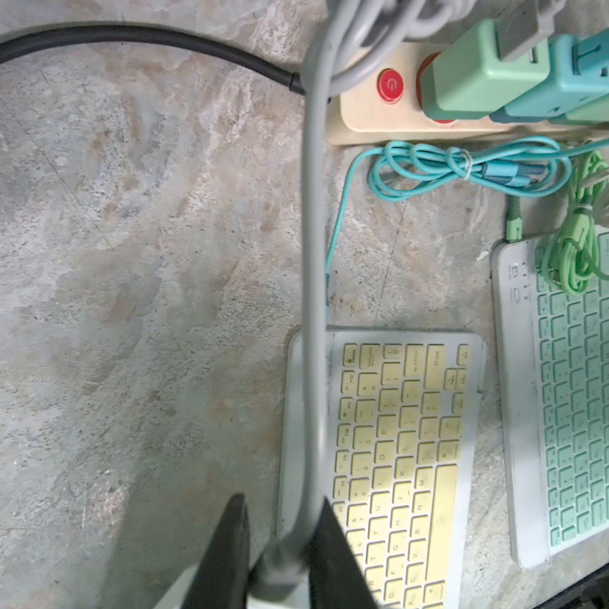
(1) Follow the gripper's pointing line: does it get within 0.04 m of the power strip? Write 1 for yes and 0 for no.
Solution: 0
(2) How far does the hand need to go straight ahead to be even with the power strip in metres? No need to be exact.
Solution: roughly 0.18 m
